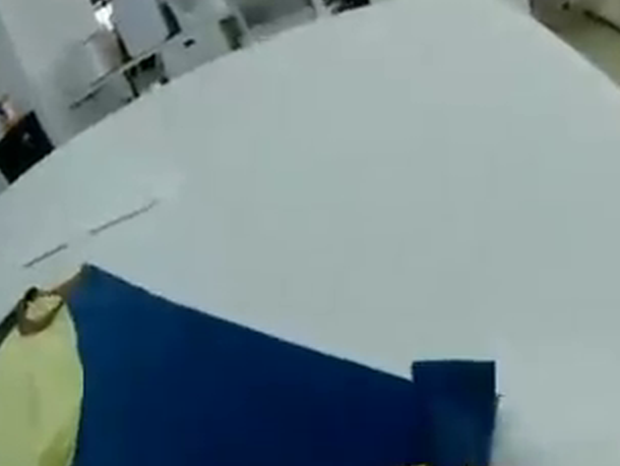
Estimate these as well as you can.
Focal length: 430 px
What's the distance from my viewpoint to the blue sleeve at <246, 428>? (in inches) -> 7.5
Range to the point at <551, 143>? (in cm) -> 25.7
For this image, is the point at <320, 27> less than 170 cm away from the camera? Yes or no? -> yes
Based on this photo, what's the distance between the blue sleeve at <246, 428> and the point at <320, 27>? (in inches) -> 31.1
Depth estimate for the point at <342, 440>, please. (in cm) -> 16.7
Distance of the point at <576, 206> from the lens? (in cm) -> 20.7
